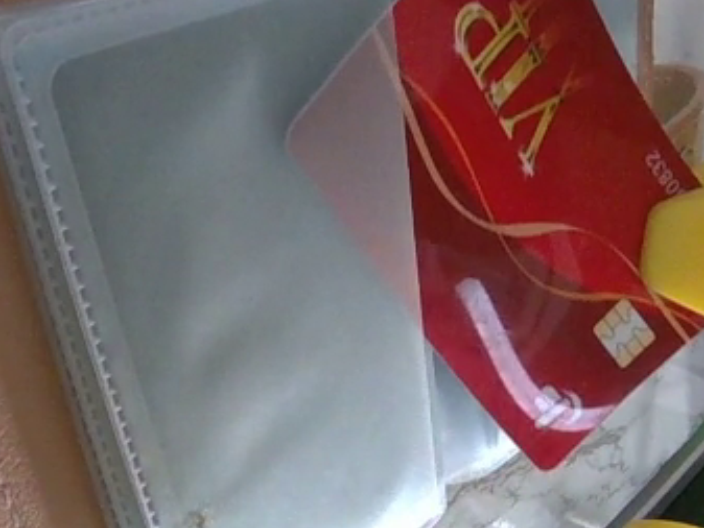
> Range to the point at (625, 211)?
about 13.6 cm
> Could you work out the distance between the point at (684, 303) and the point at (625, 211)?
about 1.9 cm
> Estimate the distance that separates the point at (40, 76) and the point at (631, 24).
about 12.4 cm
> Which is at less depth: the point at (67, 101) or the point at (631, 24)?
the point at (67, 101)
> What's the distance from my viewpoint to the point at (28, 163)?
about 7.4 cm
